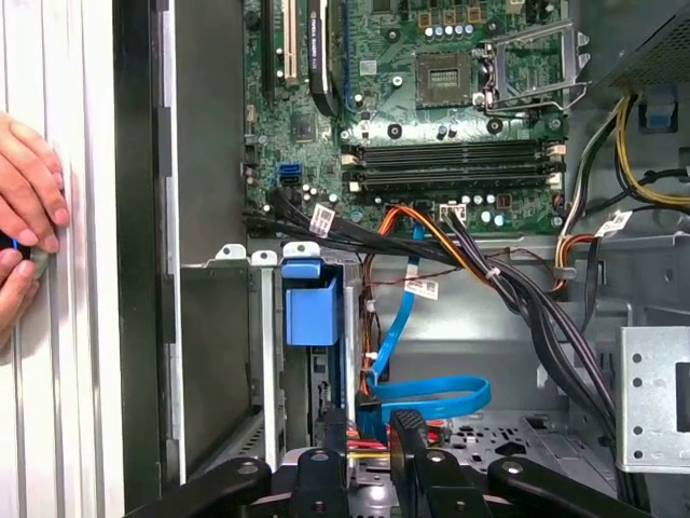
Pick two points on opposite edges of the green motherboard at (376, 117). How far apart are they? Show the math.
Physical size ≈ 24.4 cm
Edge pixels: (246, 117), (564, 117)
Size in the image = 564 - 246 = 318 px
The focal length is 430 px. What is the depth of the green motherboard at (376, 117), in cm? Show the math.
Depth = focal length × physical size / size in the image = 430 × 24.4 / 318 = 33.0 cm
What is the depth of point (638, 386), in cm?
17.5
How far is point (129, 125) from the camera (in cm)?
19.1
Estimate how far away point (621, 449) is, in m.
0.178
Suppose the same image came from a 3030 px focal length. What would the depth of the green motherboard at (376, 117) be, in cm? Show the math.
Depth = focal length × physical size / size in the image = 3030 × 24.4 / 318 = 232.5 cm
